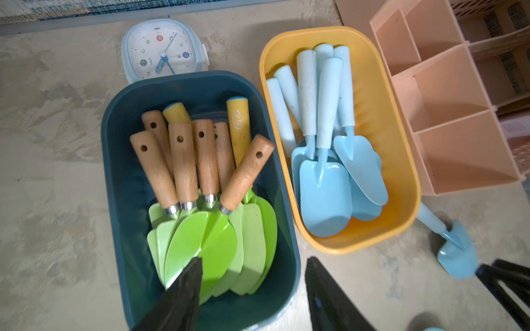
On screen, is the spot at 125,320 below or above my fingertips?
below

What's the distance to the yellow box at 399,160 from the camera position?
9.3 in

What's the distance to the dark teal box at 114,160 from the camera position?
6.9 in

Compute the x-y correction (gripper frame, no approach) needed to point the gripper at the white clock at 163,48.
left 4.4 in, up 4.0 in

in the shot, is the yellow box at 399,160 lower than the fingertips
no

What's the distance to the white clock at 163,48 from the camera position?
8.7 in

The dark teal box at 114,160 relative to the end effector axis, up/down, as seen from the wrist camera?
up 0.4 in

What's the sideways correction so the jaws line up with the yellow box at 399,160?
right 7.2 in

